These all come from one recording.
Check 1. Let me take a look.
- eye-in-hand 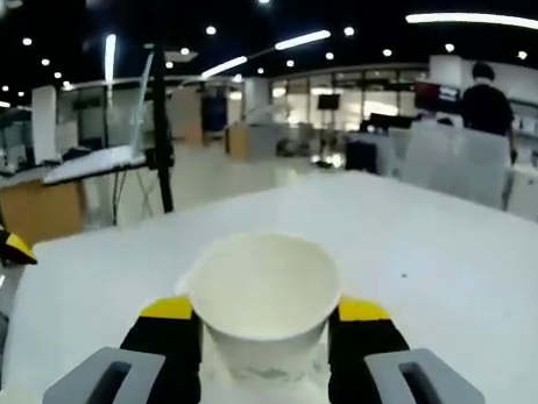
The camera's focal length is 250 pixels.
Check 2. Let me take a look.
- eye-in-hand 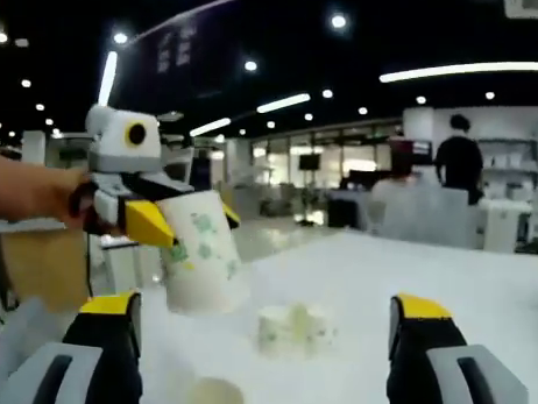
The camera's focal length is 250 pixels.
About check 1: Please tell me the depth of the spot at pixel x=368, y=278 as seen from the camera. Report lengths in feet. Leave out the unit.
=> 1.2
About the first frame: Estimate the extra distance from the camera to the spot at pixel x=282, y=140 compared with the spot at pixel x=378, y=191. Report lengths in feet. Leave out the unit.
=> 14.7
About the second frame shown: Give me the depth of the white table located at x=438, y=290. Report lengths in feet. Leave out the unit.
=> 1.8
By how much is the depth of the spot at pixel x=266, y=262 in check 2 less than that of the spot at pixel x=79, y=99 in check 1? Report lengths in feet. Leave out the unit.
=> 11.5
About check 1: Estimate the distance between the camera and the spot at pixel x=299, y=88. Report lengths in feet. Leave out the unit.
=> 16.7
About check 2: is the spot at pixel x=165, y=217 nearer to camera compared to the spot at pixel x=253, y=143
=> yes
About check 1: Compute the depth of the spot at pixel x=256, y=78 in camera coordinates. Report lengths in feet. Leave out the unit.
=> 16.5
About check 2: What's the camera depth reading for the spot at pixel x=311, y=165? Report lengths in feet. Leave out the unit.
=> 16.9
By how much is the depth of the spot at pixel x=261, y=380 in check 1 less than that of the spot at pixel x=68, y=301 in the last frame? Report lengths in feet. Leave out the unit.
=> 4.3
